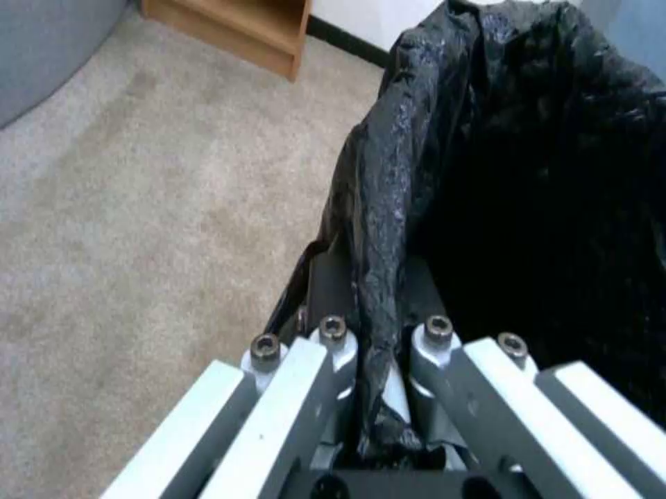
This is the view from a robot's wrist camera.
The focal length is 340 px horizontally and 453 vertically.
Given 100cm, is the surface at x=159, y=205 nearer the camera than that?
yes
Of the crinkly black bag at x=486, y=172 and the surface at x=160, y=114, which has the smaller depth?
the crinkly black bag at x=486, y=172
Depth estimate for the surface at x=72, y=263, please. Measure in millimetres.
429mm
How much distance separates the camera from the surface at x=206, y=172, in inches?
24.0in
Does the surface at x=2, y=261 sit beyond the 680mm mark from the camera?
no
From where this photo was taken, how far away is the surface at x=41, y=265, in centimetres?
41.4cm
